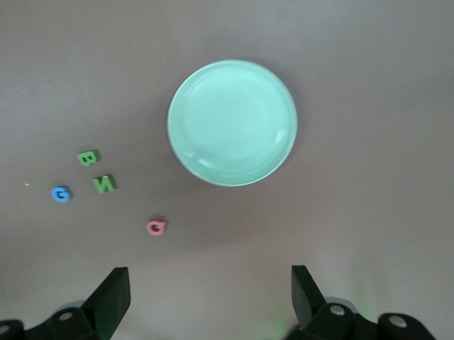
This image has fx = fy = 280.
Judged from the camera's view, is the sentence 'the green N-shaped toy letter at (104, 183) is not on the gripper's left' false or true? False
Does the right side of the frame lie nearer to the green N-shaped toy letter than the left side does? No
